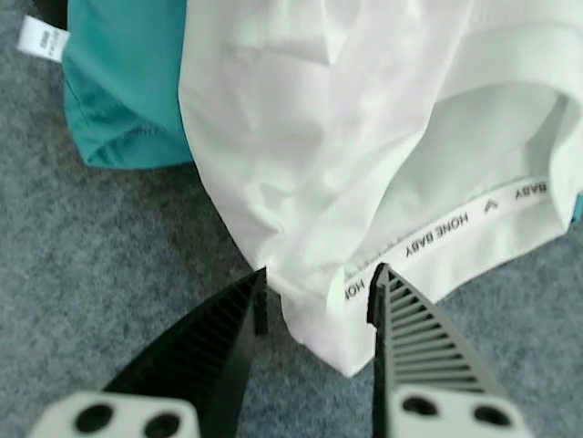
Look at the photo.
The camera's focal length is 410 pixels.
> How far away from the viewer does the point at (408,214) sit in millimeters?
Around 164mm.
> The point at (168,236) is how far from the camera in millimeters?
Around 164mm.
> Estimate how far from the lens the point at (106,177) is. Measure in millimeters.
Around 165mm.
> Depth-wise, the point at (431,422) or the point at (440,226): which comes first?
The point at (431,422).
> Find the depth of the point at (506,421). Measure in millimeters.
Around 69mm.
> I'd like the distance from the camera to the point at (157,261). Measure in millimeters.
Around 163mm.
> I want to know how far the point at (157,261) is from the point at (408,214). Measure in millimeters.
Around 101mm.
